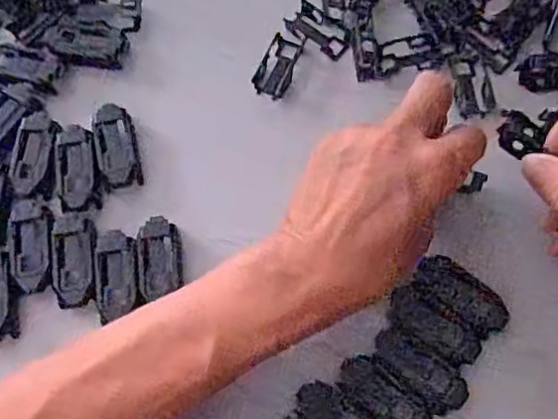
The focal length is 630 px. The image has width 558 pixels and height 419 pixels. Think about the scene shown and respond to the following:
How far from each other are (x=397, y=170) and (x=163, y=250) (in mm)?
136

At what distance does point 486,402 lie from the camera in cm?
32.2

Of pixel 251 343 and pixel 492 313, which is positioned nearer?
pixel 251 343

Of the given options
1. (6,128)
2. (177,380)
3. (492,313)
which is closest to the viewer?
(177,380)

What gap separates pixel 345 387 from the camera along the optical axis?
30.7 centimetres

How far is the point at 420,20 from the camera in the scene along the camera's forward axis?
38.3 cm

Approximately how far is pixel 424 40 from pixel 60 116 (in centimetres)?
22.0

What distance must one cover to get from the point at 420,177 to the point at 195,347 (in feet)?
0.39

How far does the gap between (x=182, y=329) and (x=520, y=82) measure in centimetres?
24.7

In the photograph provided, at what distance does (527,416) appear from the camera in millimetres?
317

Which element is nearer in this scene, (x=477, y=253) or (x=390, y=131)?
(x=390, y=131)

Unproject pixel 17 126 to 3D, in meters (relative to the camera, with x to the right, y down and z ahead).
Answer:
(-0.149, -0.047, 0.357)

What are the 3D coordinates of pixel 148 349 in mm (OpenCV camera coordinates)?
(-56, 60, 267)

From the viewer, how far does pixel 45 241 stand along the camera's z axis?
1.097 ft

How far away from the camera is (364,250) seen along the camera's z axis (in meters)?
0.27

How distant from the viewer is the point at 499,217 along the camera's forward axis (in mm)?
353

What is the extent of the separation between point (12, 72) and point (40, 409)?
21.0cm

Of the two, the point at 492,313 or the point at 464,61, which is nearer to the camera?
the point at 492,313

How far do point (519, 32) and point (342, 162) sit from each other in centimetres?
17.7

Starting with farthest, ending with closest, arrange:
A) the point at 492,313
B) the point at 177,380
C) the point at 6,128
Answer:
1. the point at 6,128
2. the point at 492,313
3. the point at 177,380

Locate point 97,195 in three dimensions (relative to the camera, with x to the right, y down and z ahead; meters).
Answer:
(-0.100, -0.008, 0.344)

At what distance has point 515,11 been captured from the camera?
38.3 cm

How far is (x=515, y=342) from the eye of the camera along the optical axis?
326 mm
